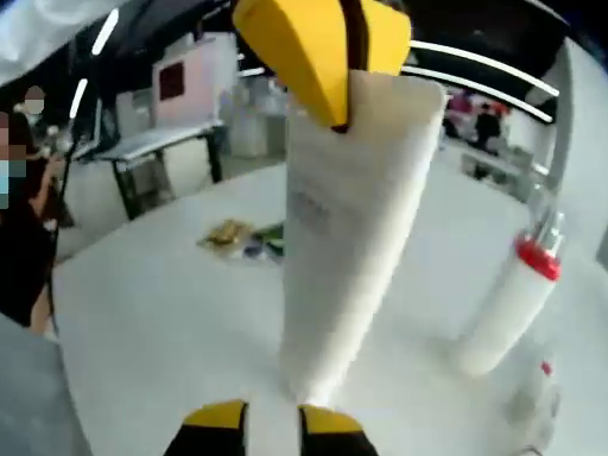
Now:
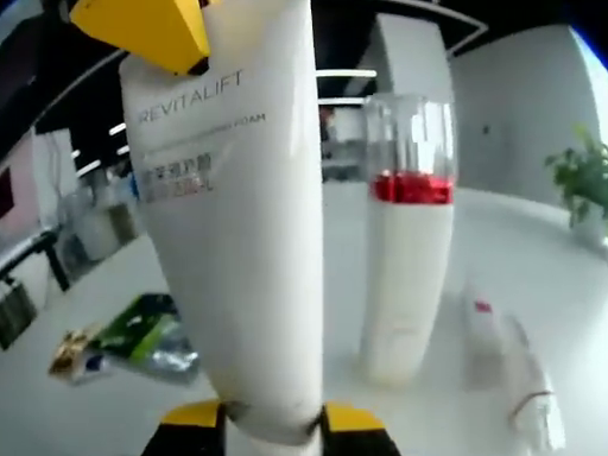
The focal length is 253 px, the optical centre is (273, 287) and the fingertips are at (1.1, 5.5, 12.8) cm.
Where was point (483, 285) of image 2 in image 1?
[556, 353]
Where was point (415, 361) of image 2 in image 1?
[482, 371]
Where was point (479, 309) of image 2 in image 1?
[542, 366]
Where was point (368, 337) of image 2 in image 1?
[465, 334]
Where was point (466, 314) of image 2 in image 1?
[533, 362]
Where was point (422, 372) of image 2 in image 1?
[482, 382]
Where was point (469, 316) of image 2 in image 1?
[534, 366]
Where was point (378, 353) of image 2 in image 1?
[465, 348]
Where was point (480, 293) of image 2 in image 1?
[550, 357]
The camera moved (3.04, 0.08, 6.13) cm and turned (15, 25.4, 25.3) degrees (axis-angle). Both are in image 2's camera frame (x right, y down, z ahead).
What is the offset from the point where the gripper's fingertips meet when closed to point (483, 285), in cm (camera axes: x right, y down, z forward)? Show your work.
In image 1: (556, 353)
Lens distortion: too large to triangulate
Depth by eye ≈ 21.9 cm
Right of the camera ≈ 24.4 cm
Down from the camera ≈ -0.2 cm
From the fingertips = (right, down, depth) - fingertips = (24.4, -0.2, 21.9) - (1.1, 5.5, 12.8) = (23.3, -5.7, 9.1) cm
Would the fingertips close on that exact spot? no
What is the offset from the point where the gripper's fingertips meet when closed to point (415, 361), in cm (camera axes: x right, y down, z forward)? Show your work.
In image 1: (482, 371)
Lens distortion: too large to triangulate
Depth by eye ≈ 13.4 cm
Right of the camera ≈ 8.7 cm
Down from the camera ≈ 4.6 cm
From the fingertips = (right, down, depth) - fingertips = (8.7, 4.6, 13.4) - (1.1, 5.5, 12.8) = (7.6, -0.9, 0.6) cm
Would the fingertips close on that exact spot? no
